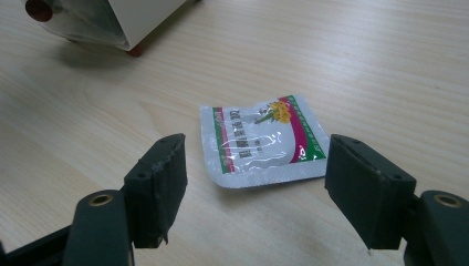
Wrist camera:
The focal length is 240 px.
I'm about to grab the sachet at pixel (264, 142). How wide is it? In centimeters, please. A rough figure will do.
8
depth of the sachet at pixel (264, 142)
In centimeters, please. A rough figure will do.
15
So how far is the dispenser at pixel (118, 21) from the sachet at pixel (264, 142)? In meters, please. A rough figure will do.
0.16
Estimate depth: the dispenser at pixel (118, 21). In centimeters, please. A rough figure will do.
20
